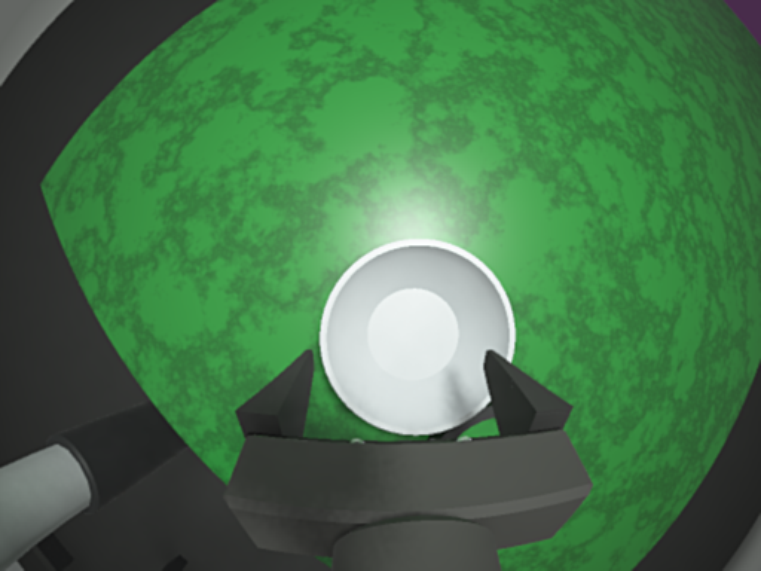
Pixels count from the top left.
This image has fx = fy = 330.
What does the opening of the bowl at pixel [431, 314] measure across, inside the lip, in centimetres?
10.7
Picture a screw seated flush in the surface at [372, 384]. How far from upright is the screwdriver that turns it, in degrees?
54
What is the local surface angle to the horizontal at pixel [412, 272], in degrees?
54
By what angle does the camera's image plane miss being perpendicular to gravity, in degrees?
5
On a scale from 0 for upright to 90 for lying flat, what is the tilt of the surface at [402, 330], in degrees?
90
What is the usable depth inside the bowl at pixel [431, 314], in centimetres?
3.6
